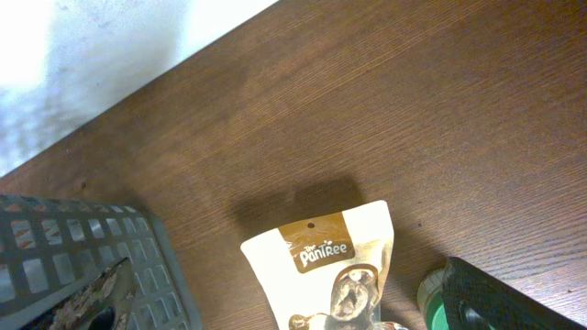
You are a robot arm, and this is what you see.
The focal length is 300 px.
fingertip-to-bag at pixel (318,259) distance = 24.3 cm
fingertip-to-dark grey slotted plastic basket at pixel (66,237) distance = 27.2 cm
